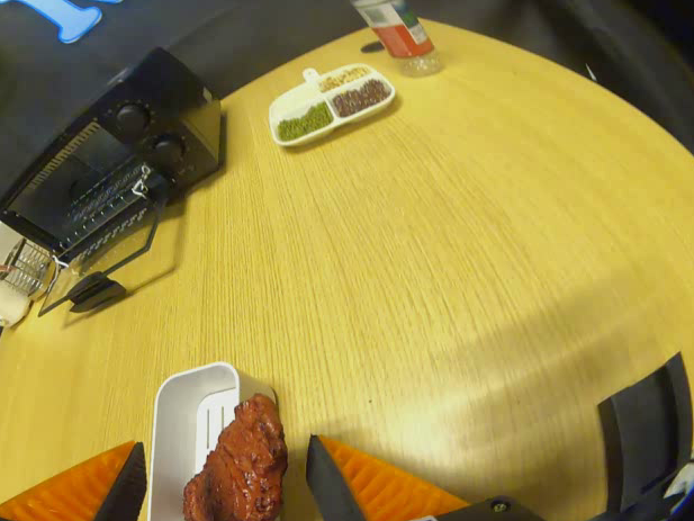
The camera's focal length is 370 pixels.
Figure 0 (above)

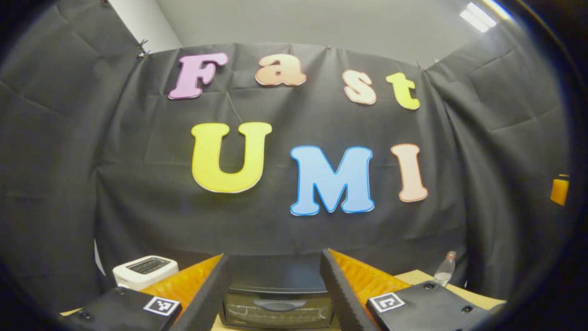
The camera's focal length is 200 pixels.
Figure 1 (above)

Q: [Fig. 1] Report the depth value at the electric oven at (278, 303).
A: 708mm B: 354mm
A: B
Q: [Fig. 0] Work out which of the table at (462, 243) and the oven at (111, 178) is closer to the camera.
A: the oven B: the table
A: B
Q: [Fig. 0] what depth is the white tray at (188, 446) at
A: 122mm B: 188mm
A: B
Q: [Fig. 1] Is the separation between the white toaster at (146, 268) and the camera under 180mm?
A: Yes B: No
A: B
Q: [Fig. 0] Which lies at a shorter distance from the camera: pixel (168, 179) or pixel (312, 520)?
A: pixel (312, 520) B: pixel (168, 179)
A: A
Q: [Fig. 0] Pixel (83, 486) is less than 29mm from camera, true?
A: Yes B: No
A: B
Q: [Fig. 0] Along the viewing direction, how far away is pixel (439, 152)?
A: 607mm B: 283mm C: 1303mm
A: B
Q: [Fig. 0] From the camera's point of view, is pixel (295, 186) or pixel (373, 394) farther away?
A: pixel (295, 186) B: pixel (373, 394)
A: A
